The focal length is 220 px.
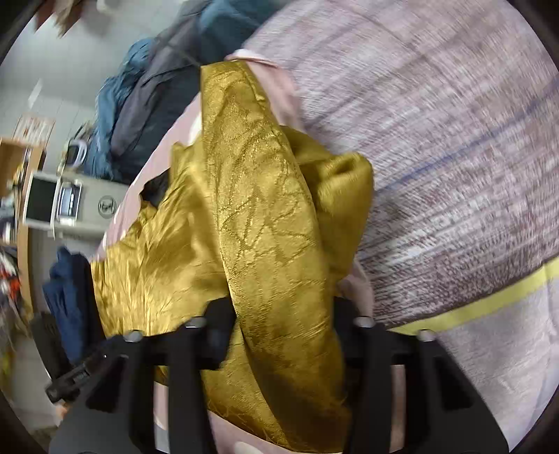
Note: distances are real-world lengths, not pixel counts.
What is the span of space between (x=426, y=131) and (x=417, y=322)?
0.144 metres

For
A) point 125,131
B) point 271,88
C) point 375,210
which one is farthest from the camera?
point 125,131

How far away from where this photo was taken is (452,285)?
10.9 cm

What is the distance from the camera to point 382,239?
148 millimetres

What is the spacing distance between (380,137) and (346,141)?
0.031 metres

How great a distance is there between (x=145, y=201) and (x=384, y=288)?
0.423 metres

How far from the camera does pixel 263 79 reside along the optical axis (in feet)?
0.731

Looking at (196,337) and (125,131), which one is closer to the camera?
(196,337)

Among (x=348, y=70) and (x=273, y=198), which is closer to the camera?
(x=273, y=198)

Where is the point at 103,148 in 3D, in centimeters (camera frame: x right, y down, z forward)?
(-121.6, -56.0, 103.8)

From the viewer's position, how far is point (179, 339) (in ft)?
0.219

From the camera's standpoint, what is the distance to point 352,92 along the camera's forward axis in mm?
163

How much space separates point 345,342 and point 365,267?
0.096 meters

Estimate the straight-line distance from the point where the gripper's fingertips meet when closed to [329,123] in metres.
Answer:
0.151

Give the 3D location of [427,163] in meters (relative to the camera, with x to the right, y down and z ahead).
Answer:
(0.109, -0.048, 0.125)

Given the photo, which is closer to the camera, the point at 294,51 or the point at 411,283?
the point at 411,283

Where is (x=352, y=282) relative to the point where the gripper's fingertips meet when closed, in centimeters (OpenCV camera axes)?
(5.3, 0.3, 2.0)

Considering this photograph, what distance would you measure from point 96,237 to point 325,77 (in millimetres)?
1662

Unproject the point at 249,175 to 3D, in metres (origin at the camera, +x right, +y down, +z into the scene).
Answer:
(-0.015, -0.027, 0.106)

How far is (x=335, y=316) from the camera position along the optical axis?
0.086 metres

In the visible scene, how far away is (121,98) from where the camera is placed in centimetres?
100.5

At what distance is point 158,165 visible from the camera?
0.445 m

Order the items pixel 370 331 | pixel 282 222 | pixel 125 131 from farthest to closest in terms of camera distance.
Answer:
1. pixel 125 131
2. pixel 282 222
3. pixel 370 331

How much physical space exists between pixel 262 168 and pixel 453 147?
13.9cm

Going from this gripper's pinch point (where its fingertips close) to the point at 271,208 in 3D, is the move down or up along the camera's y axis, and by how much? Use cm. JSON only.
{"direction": "up", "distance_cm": 4.6}

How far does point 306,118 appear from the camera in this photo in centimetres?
19.6

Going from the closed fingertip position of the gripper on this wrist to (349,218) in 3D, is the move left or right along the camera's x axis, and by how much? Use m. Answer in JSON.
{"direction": "right", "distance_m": 0.038}
